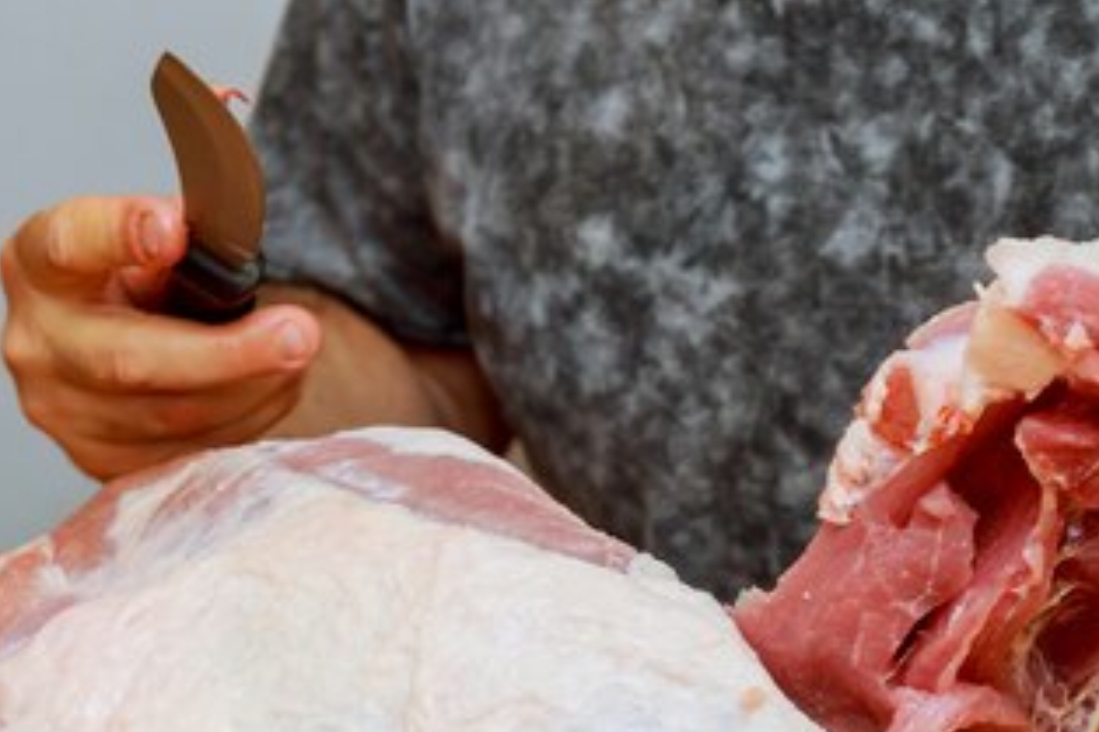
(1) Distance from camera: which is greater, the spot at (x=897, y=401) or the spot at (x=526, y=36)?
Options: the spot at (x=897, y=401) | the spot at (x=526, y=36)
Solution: the spot at (x=526, y=36)
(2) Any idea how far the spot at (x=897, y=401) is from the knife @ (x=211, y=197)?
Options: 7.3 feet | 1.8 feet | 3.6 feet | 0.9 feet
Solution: 0.9 feet
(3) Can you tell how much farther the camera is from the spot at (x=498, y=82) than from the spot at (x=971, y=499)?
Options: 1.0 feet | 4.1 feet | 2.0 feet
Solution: 1.0 feet
